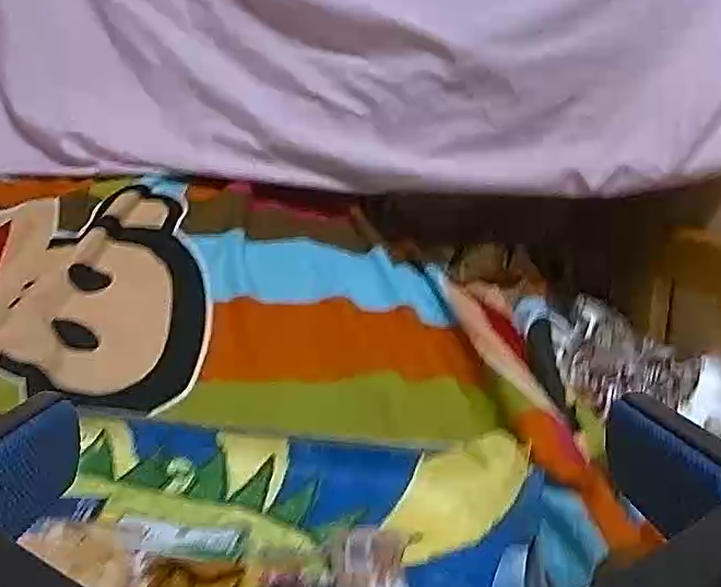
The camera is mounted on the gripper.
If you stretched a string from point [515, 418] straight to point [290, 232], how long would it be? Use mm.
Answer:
327 millimeters
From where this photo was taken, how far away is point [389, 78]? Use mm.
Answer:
835 millimeters
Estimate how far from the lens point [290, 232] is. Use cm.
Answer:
82.2 centimeters
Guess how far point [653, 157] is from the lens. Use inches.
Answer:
30.6 inches
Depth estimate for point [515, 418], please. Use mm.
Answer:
603 millimeters
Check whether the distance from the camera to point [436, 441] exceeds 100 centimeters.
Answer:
No
